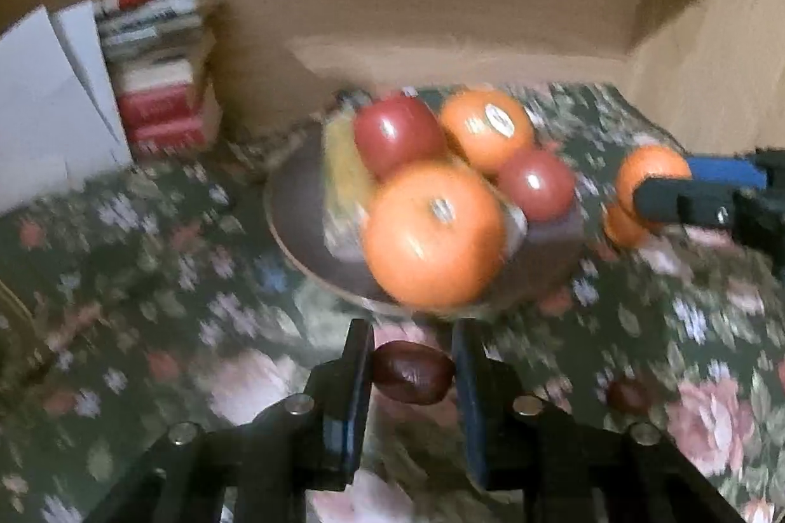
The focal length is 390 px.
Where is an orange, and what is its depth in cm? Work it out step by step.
Position in the image: (434, 236)
Opposite edges: (433, 162), (433, 309)
Apparent size = 309 − 162 = 147 px
Physical size ≈ 6.2 cm
Distance from the camera = focal length × physical size / apparent size = 390 × 6.2 / 147 = 16.4 cm
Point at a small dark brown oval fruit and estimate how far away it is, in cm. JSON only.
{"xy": [409, 373], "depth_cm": 10.8}
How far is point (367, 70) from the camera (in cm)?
37.5
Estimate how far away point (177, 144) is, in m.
0.254
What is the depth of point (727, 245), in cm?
23.8
